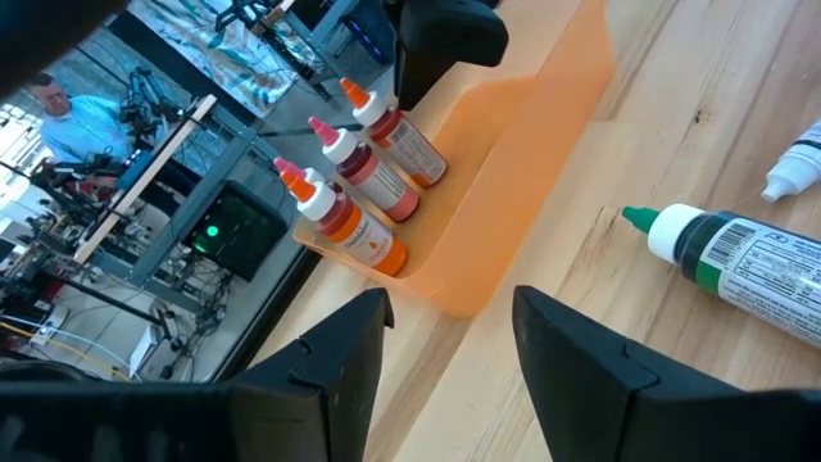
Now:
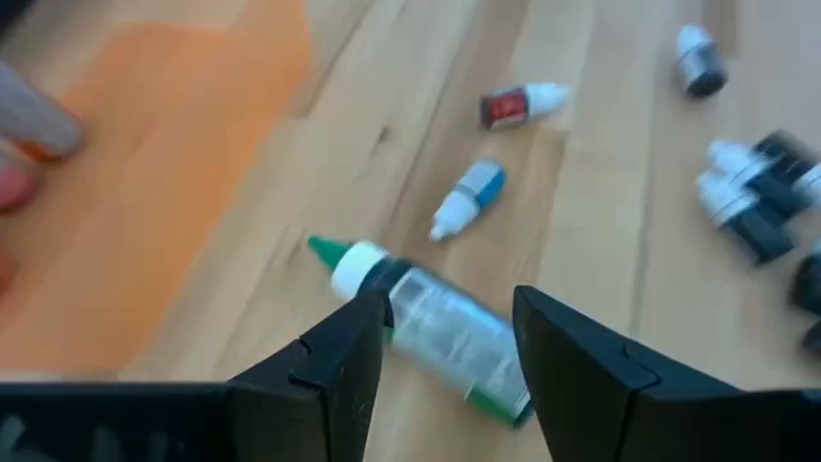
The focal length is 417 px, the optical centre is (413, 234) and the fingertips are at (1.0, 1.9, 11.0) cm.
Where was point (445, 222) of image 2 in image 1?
[782, 182]
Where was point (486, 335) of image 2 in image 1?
out of view
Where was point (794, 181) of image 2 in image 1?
out of view
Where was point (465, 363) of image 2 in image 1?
[814, 298]
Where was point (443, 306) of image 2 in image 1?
[778, 247]
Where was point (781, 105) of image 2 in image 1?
out of view
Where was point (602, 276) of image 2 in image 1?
out of view
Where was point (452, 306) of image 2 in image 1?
[791, 246]
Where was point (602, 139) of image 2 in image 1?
out of view
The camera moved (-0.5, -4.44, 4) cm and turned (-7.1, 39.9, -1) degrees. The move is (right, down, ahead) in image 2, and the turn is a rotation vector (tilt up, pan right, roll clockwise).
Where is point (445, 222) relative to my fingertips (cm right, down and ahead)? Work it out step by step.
In image 1: (782, 182)
Lens distortion: small
Without the rotation = (782, 182) rotated by (7.1, -39.9, 1) degrees = (428, 150)
Disparity in y = 150 − 222 = -72 px
Pixels from centre = 150 − 234 = -84 px
Depth = (focal length × move down − pixels from centre × move ahead) ÷ disparity = (417 × (-4.44) − (-84) × 4) ÷ (-72) = (-1851.48 − (-336)) ÷ (-72) = -1515.48 ÷ (-72) = 21.0 cm
Right of the camera = (x − centre x) × depth ÷ focal length = (445 − 413) × 21.0 ÷ 417 = 1.6 cm
Down from the camera = (y − centre y) × depth ÷ focal length = (222 − 234) × 21.0 ÷ 417 = -0.6 cm
Offset = (right, down, depth) − fingertips = (1.6, -0.6, 21.0) − (1.0, 1.9, 11.0) = (0.6, -2.5, 10.0) cm
Is that point where the fingertips would close? no
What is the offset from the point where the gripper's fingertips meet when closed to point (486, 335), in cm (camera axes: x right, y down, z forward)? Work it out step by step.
In image 1: out of view, so can't triangulate
Depth by eye ≈ 15.4 cm
Right of the camera = (x − centre x) × depth ÷ focal length = (486 − 413) × 15.4 ÷ 417 = 2.7 cm
Down from the camera = (y − centre y) × depth ÷ focal length = (335 − 234) × 15.4 ÷ 417 = 3.7 cm
Offset = (right, down, depth) − fingertips = (2.7, 3.7, 15.4) − (1.0, 1.9, 11.0) = (1.7, 1.8, 4.4) cm
Is that point where the fingertips would close? no
